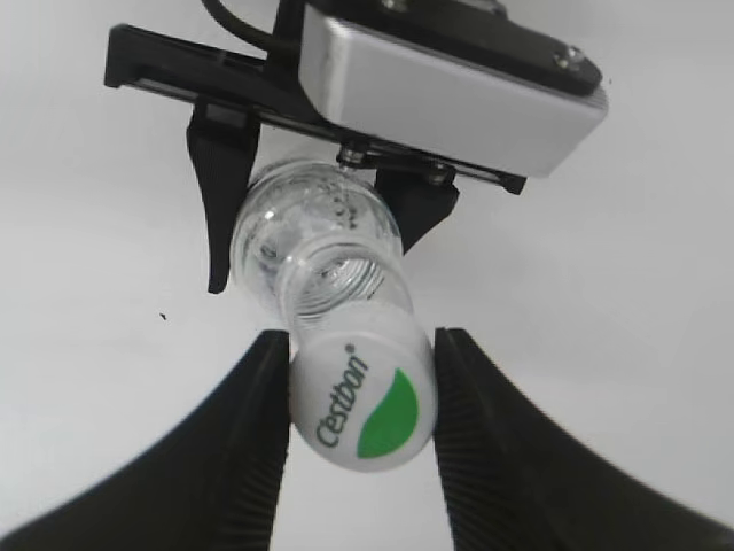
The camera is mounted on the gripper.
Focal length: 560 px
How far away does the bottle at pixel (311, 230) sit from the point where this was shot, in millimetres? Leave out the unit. 171
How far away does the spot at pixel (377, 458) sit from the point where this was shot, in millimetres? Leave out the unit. 111
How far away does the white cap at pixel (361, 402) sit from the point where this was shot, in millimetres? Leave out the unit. 108
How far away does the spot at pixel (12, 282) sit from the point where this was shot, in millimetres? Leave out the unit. 273
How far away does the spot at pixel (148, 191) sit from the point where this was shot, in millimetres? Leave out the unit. 276
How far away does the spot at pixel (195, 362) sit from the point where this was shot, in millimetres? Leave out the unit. 294
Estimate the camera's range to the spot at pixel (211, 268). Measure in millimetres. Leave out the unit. 220
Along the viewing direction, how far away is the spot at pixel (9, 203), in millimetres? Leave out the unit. 267
